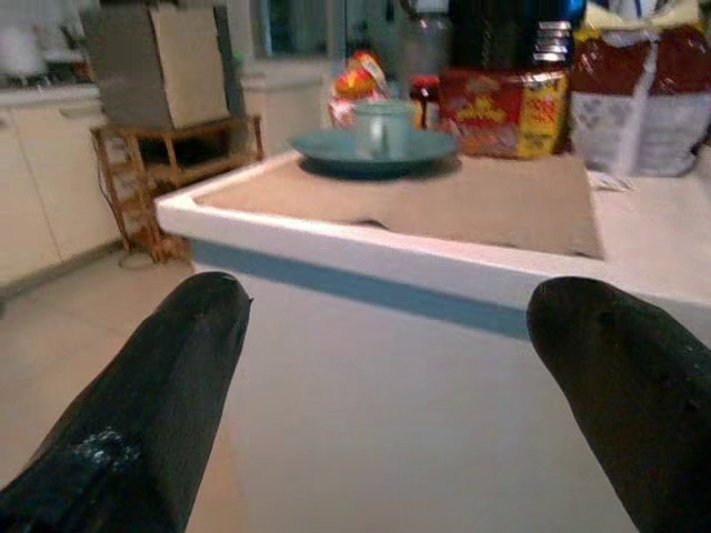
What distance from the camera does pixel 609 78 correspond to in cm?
53.5

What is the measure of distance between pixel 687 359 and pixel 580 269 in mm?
285

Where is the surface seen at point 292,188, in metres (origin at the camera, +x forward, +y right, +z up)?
(0.523, -0.072, 0.085)

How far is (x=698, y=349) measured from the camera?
68 mm

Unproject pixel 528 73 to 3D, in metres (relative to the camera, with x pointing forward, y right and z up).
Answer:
(0.590, 0.229, 0.247)

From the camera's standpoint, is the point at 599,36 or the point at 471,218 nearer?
the point at 471,218

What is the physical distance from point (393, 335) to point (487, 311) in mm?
95

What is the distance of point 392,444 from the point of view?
490 millimetres

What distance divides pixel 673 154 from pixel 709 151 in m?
0.034

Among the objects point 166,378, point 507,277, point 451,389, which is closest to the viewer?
point 166,378

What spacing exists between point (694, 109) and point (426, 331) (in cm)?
41.1

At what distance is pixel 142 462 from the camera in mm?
56

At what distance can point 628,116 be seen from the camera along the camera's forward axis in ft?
1.756

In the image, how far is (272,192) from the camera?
0.506m

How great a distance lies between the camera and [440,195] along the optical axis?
48.8cm

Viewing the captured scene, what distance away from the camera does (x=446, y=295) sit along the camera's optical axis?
0.377 meters

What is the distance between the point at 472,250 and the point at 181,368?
12.40 inches

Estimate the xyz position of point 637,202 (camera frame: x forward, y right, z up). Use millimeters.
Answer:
(466, 294, 61)

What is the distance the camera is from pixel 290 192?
505 mm

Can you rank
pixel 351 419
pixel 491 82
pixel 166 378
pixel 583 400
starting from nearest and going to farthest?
pixel 166 378, pixel 583 400, pixel 351 419, pixel 491 82

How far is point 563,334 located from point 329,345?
38.8cm

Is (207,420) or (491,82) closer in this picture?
(207,420)

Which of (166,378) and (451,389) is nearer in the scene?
(166,378)
